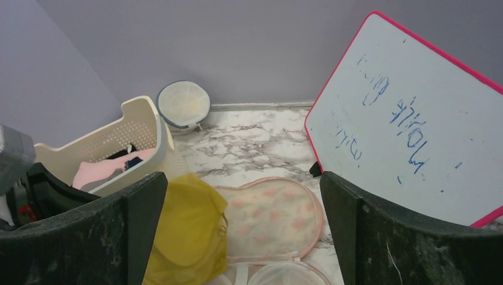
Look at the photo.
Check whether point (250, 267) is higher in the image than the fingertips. no
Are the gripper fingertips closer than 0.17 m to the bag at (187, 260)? no
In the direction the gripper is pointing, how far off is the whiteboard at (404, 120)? 18.5 cm
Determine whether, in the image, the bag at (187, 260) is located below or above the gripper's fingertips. below
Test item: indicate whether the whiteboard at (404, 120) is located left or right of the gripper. right
